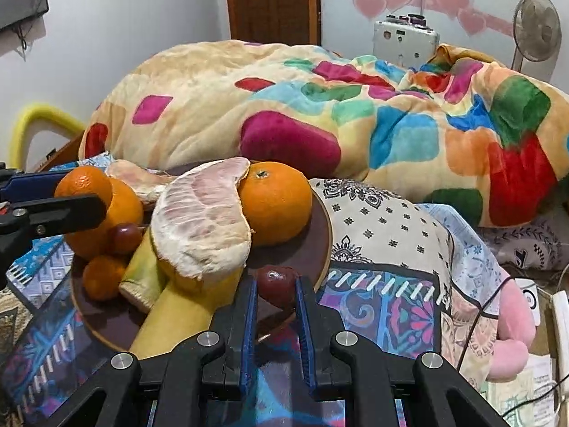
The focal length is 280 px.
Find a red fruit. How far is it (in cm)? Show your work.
Pixel: (276, 282)
Edges: (273, 305), (277, 267)
Size in the image = √((277 - 273)² + (305 - 267)²) = 38 px
Physical size ≈ 1.7 cm
Distance = focal length × physical size / size in the image = 280 × 1.7 / 38 = 12.5 cm
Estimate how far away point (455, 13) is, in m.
1.130
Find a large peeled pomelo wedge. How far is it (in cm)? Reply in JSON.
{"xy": [198, 227], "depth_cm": 12.0}
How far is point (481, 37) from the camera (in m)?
1.149
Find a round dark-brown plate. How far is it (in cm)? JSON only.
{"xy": [113, 321], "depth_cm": 14.3}
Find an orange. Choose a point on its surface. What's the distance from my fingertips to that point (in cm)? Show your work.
Where the fingertips would meet: pixel (274, 295), depth ≈ 12.9 cm
Orange: pixel (276, 198), depth ≈ 16.9 cm
Forward = object depth - fingertip depth = 16.9 - 12.9 = 4.0 cm
Right of the fingertips ≈ 0.1 cm
Down from the fingertips ≈ -4.8 cm
Straight-line distance = √(forward² + right² + down²) = √(4.0² + 0.1² + (-4.8)²) = 6.2 cm
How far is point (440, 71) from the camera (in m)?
0.744
